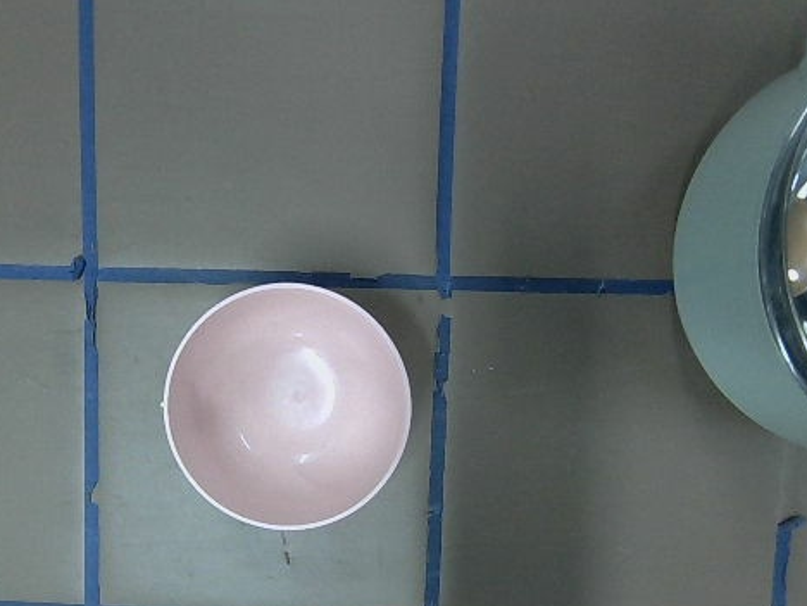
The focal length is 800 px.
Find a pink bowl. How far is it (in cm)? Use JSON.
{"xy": [287, 397], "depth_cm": 53.8}
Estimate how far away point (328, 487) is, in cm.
51.5
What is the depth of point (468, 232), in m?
0.531
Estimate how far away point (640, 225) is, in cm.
52.7
